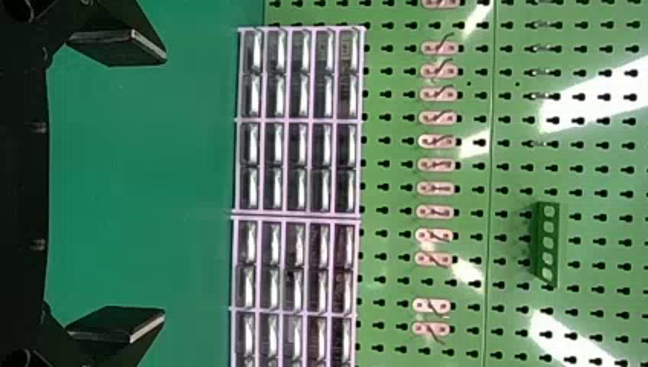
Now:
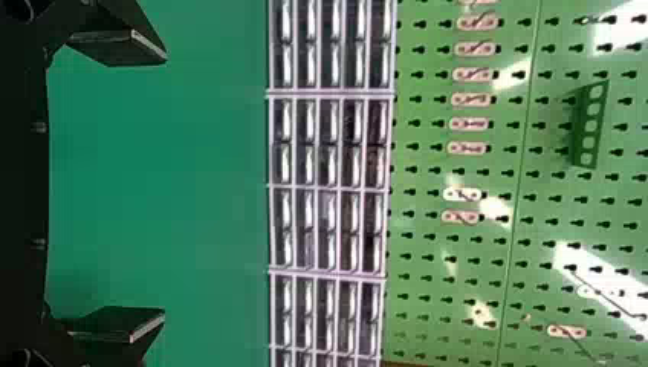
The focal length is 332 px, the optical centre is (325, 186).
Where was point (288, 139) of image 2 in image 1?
[252, 262]
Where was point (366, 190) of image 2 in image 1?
[332, 315]
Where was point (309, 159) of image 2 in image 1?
[274, 283]
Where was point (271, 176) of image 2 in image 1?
[233, 299]
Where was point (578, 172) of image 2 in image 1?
[541, 283]
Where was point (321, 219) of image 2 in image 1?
[286, 345]
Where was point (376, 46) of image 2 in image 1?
[342, 173]
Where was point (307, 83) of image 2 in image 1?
[273, 205]
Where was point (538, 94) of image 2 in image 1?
[497, 209]
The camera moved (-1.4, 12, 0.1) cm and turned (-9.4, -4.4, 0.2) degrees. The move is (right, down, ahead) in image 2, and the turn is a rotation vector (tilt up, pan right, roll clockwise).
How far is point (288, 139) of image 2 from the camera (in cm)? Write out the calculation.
Match in image 1: (252, 262)
Lens distortion: small
Corrected for the turn = (252, 262) rotated by (9.4, 4.4, -0.2) degrees = (280, 206)
Shift in y = 206 - 139 = 67 px
Pixels from centre = 206 - 186 = 20 px
Depth = (focal length × move down - pixels from centre × move ahead) / shift = (332 × 12 - 20 × 0.1) / 67 = (3984 - 2) / 67 = 3982 / 67 = 59.4 cm
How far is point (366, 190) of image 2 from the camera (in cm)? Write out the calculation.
Match in image 1: (332, 315)
Lens distortion: small
Corrected for the turn = (332, 315) rotated by (9.4, 4.4, -0.2) degrees = (357, 256)
Shift in y = 256 - 190 = 66 px
Pixels from centre = 256 - 186 = 70 px
Depth = (focal length × move down - pixels from centre × move ahead) / shift = (332 × 12 - 70 × 0.1) / 66 = (3984 - 7) / 66 = 3977 / 66 = 60.3 cm
